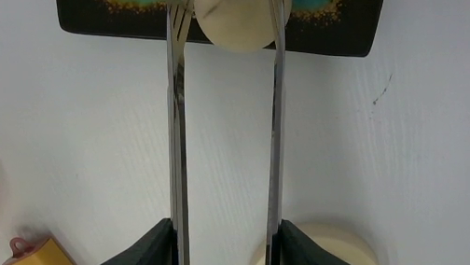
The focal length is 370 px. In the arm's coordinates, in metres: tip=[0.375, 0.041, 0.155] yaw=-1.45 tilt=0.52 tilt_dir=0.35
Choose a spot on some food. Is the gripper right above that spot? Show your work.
Food: pixel (232, 14)
Spot straight below the gripper: (250, 137)
Offset right in the image ≈ -0.008 m
Offset up in the image ≈ 0.086 m
Image right, in the arm's axes = (cos(yaw), sin(yaw)) = (cos(-1.45), sin(-1.45)) = (0.121, -0.993)
Image up, in the arm's axes = (-sin(yaw), cos(yaw)) = (0.993, 0.121)
Move = offset right × image right + offset up × image up = -0.008 × (0.121, -0.993) + 0.086 × (0.993, 0.121) = (0.084, 0.018) m
Target = tip + move = (0.375, 0.041) + (0.084, 0.018) = (0.459, 0.059) m
Distance to move = √(0.084² + 0.018²) = 0.086 m
Lined up (within 0.02 m)? 0.086 ≥ 0.02, so no
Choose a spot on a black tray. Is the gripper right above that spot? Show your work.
Black tray: pixel (340, 30)
Spot straight below the gripper: (250, 137)
Offset right in the image ≈ 0.058 m
Offset up in the image ≈ 0.078 m
Image right, in the arm's axes = (cos(yaw), sin(yaw)) = (cos(-1.45), sin(-1.45)) = (0.121, -0.993)
Image up, in the arm's axes = (-sin(yaw), cos(yaw)) = (0.993, 0.121)
Move = offset right × image right + offset up × image up = 0.058 × (0.121, -0.993) + 0.078 × (0.993, 0.121) = (0.084, -0.048) m
Target = tip + move = (0.375, 0.041) + (0.084, -0.048) = (0.459, -0.007) m
Distance to move = √(0.084² + (-0.048)²) = 0.097 m
Lined up (within 0.02 m)? 0.097 ≥ 0.02, so no
